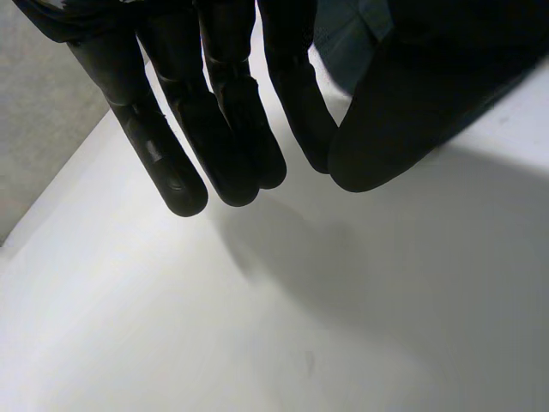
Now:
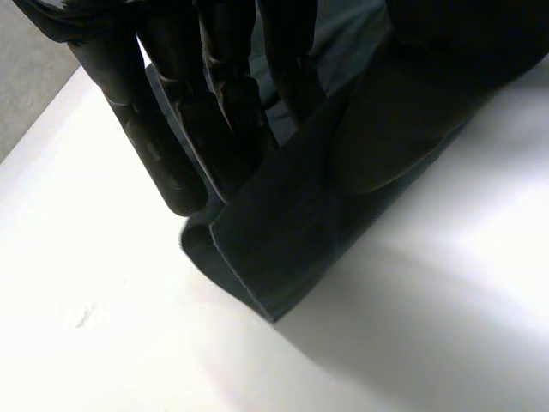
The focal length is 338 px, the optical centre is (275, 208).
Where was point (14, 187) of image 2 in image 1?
[115, 139]
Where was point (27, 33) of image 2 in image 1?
out of view
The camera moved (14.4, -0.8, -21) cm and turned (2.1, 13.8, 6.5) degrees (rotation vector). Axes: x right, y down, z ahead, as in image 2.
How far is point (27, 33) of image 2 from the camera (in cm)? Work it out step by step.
Same point in image 1: out of view, so can't triangulate
Depth by eye ≈ 65.6 cm
